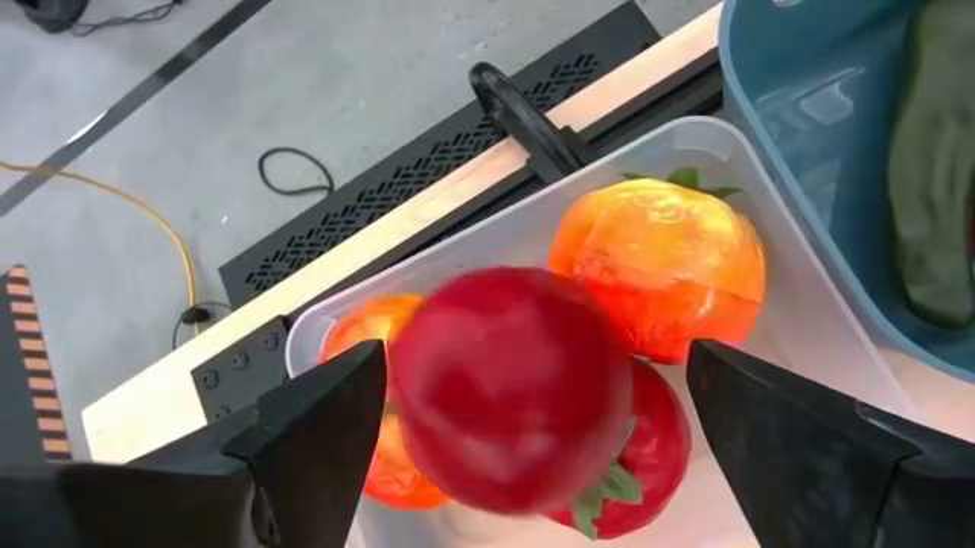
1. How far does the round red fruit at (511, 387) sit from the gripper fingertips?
0.8 centimeters
